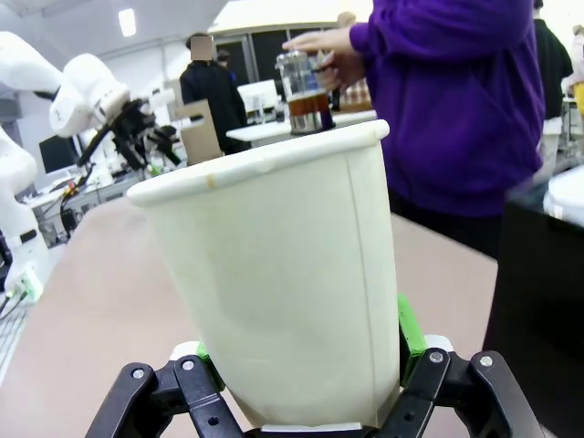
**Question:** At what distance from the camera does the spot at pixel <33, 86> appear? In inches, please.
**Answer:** About 23.3 inches.

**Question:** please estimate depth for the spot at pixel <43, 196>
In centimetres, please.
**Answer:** About 203.9 centimetres.

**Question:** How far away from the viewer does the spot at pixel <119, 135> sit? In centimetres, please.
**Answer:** About 60.0 centimetres.

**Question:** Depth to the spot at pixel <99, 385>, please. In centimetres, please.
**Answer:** About 26.2 centimetres.

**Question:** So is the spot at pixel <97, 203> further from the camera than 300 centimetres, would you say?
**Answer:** No.

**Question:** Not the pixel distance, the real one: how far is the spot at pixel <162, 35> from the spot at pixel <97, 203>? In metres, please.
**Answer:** About 4.689 metres.

